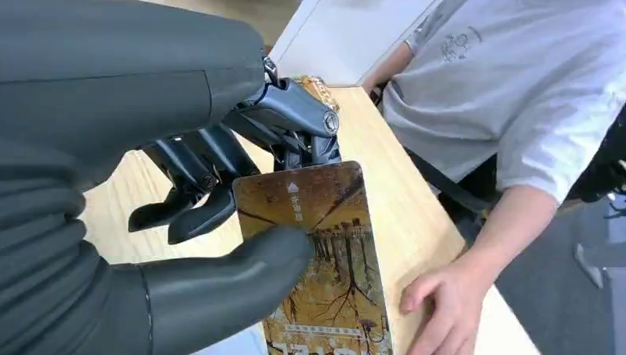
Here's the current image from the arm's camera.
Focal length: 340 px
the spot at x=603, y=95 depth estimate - 402 millimetres
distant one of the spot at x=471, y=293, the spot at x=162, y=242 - The spot at x=471, y=293
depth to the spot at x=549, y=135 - 417 millimetres
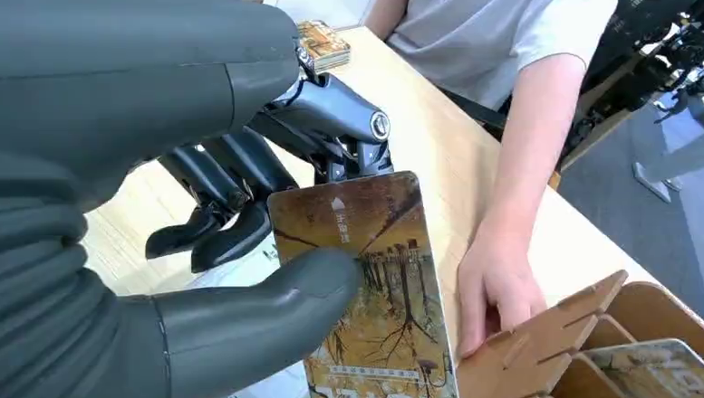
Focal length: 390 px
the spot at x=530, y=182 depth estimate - 373 millimetres
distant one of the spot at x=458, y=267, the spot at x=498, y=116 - The spot at x=498, y=116
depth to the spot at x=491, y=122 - 630 millimetres
